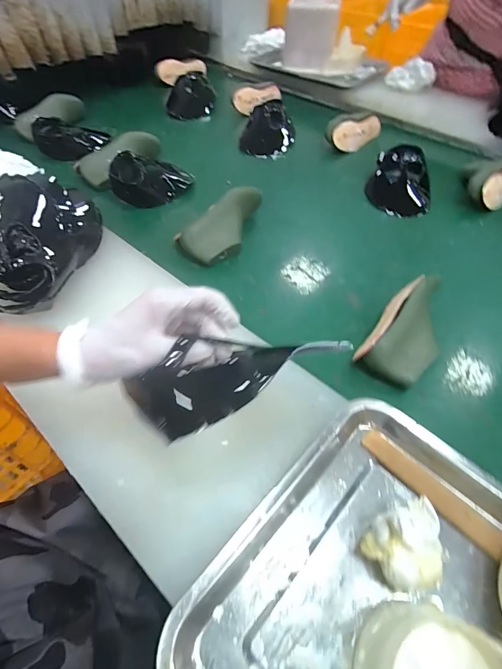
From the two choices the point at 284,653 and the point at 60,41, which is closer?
the point at 284,653

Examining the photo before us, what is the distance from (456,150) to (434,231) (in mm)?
367

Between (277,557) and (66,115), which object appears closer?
(277,557)

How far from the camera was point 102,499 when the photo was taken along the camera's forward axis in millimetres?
304

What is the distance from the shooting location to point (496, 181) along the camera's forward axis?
0.66m

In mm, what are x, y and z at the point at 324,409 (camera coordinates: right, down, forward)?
(81, 82, 363)

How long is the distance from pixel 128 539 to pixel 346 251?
55.8 centimetres

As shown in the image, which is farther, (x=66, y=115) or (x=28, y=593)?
(x=66, y=115)

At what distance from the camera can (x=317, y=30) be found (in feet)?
3.25

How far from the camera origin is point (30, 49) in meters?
0.82

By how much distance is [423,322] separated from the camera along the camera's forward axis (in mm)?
440

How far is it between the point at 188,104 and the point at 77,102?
0.30 metres

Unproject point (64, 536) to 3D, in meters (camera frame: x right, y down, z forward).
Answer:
(-0.208, 0.226, 0.370)

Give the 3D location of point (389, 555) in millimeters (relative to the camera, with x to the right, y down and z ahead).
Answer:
(105, 168, 253)

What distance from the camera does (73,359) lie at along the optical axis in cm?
24.7

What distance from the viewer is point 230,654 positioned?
9.37 inches

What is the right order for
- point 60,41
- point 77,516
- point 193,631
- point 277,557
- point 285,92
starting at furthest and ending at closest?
point 285,92 > point 60,41 > point 77,516 > point 277,557 > point 193,631

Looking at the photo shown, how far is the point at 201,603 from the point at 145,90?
4.419 feet

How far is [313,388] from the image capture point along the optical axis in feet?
1.22

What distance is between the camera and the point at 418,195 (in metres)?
0.68

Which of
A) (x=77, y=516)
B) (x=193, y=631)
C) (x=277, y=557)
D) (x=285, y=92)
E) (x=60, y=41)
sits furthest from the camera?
(x=285, y=92)

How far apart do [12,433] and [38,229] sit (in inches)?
10.88

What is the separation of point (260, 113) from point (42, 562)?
3.184 ft
